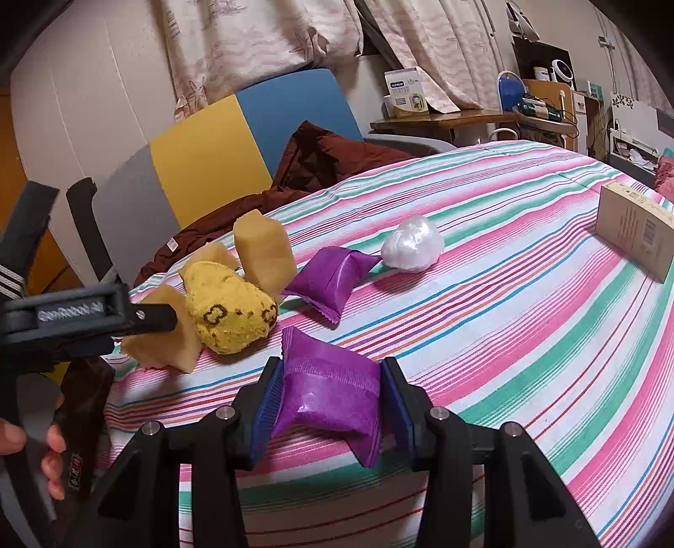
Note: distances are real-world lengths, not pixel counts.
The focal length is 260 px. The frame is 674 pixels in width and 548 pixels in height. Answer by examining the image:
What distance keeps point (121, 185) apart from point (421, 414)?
3.799ft

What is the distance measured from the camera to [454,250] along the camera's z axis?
7.56 inches

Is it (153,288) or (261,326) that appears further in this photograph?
(153,288)

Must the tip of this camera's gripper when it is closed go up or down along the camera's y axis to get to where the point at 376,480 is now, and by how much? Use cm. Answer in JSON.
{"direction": "down", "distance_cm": 4.3}

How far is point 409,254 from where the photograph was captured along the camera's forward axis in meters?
0.156

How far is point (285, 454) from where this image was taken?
11.0cm

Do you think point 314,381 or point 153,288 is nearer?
point 314,381

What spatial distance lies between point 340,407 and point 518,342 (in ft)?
0.339

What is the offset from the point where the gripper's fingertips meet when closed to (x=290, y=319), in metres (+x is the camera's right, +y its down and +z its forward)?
(-0.032, -0.018, 0.060)

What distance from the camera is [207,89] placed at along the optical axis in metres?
0.728

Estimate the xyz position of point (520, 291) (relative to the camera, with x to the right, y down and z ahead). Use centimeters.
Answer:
(12.6, -0.2, 13.8)

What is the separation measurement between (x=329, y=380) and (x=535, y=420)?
99 mm

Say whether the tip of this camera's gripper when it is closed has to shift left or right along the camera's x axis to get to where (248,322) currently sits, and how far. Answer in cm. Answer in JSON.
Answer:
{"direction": "left", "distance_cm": 5.2}

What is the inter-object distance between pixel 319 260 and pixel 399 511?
161mm

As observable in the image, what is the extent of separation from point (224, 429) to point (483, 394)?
0.112m

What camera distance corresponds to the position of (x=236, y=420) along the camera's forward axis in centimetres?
7.2

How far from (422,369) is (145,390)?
8.53 inches

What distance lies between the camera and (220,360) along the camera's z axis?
17.5cm

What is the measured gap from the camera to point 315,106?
29.99 inches

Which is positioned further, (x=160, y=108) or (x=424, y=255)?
(x=160, y=108)

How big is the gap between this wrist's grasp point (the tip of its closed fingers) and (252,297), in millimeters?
68

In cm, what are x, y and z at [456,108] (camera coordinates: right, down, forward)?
(56.1, -83.1, 83.4)

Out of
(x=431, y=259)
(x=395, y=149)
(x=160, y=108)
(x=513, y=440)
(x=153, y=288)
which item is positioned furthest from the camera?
(x=160, y=108)

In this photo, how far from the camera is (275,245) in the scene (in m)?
0.191

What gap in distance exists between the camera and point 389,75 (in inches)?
31.60

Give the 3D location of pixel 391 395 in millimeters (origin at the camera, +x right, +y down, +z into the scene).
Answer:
(24, 39, 94)

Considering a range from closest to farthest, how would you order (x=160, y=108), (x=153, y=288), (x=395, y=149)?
(x=153, y=288), (x=395, y=149), (x=160, y=108)
